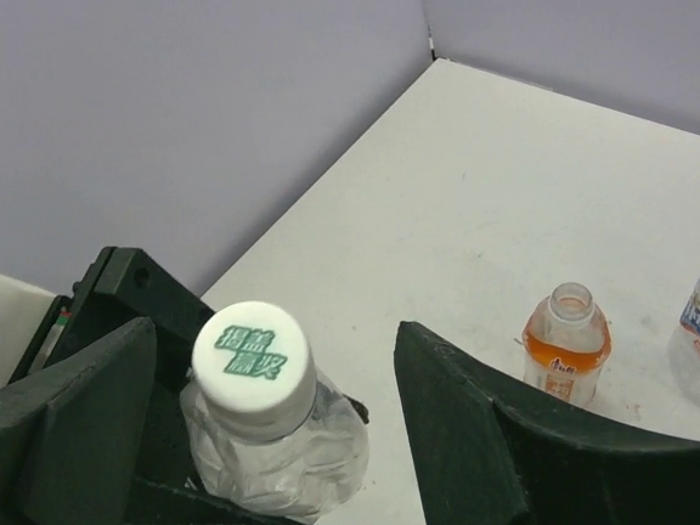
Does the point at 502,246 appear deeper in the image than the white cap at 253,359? Yes.
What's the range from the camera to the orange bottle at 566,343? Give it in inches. 16.6 inches.
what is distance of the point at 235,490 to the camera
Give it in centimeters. 18.4 centimeters.
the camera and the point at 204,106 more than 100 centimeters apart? No.
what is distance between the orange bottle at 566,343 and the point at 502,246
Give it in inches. 11.2 inches.
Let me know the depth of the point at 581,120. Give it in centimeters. 76.2 centimeters.
